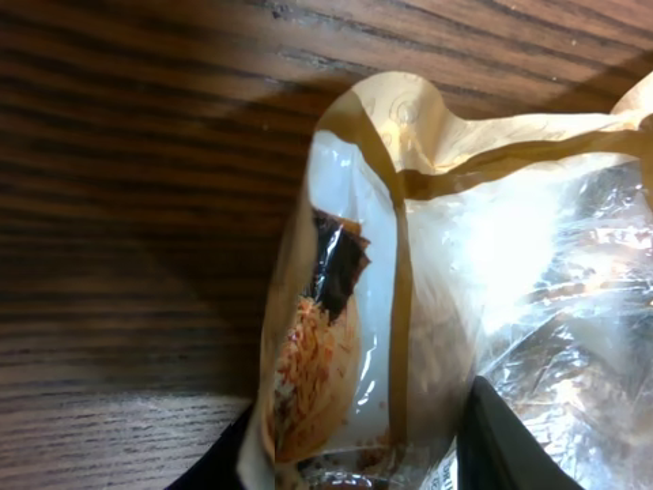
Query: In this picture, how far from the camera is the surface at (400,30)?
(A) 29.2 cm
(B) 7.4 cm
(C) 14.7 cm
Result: (B) 7.4 cm
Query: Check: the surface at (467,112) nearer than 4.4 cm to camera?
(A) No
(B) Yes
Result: (A) No
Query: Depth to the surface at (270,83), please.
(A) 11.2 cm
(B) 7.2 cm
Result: (B) 7.2 cm
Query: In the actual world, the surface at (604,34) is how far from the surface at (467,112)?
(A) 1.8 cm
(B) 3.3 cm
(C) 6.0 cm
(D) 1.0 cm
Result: (B) 3.3 cm
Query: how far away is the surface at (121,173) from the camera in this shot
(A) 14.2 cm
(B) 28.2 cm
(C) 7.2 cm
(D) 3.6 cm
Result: (C) 7.2 cm
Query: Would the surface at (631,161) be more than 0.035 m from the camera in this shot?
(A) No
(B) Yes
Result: (B) Yes
